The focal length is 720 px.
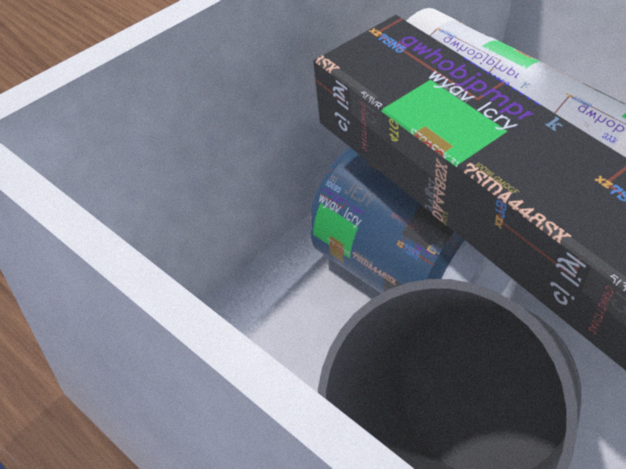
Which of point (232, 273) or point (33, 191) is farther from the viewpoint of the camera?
point (232, 273)

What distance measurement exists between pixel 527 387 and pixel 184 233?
0.174 meters

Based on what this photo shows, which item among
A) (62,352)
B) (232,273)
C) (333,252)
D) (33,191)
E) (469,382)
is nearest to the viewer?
(33,191)

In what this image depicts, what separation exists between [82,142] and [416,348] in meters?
0.173

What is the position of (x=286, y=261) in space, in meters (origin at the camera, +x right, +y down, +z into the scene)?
(-0.015, 0.016, 0.414)

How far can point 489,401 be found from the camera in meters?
0.319

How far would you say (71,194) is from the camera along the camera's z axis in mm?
279

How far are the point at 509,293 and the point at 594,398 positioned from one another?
0.234ft

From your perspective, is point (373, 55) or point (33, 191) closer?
point (33, 191)

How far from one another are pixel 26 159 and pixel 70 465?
0.157 metres

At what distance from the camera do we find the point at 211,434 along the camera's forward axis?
21.1 cm

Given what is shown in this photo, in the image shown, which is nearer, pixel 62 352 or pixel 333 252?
pixel 62 352

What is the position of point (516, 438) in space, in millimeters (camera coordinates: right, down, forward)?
(89, 89, 313)

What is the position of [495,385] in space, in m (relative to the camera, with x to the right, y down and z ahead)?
(0.081, 0.067, 0.319)

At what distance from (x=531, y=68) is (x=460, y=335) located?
128mm

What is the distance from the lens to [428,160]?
276 mm

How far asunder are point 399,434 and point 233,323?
118mm

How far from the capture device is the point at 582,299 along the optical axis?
0.243 m

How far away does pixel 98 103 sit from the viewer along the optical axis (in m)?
0.266

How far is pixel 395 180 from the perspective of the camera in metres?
0.306

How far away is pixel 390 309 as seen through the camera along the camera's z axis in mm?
253

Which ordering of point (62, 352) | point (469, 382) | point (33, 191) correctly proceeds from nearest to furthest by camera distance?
1. point (33, 191)
2. point (62, 352)
3. point (469, 382)

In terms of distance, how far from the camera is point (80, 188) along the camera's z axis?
11.07 inches
